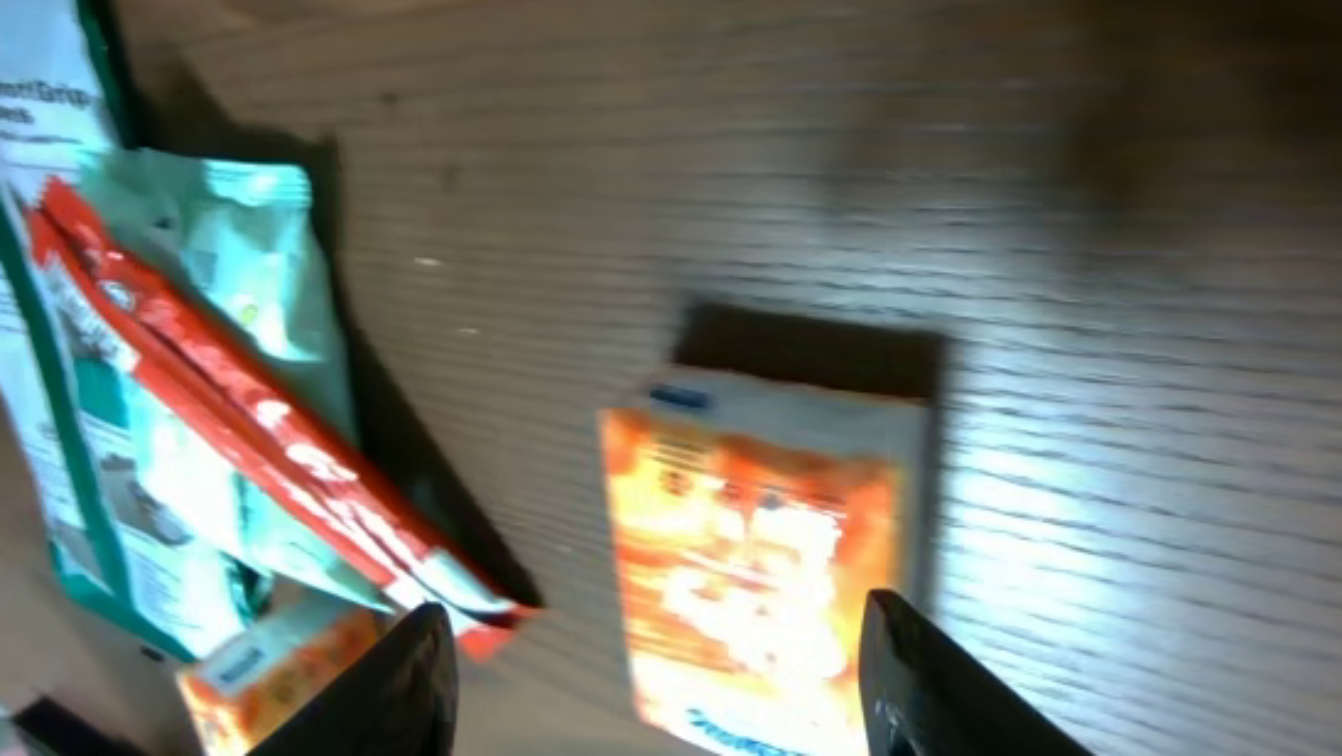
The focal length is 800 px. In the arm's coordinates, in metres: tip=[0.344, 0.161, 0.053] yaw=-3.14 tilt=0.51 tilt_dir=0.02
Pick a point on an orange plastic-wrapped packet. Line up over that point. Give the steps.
Orange plastic-wrapped packet: pixel (761, 474)
Going straight down, the gripper lands at: (760, 509)
Error right in the image ≈ 0.000 m
Error up in the image ≈ 0.005 m
Image right, in the arm's axes = (cos(yaw), sin(yaw)) = (cos(-3.14), sin(-3.14)) = (-1.000, -0.002)
Image up, in the arm's axes = (-sin(yaw), cos(yaw)) = (0.002, -1.000)
Move = error right × image right + error up × image up = 0.000 × (-1.000, -0.002) + 0.005 × (0.002, -1.000) = (0.000, -0.005) m
Target = tip + move = (0.344, 0.161) + (0.000, -0.005) = (0.344, 0.156) m
Length of the move = √(0.000² + (-0.005)²) = 0.005 m
Lined up already (within 0.02 m)? 0.005 < 0.02, so yes
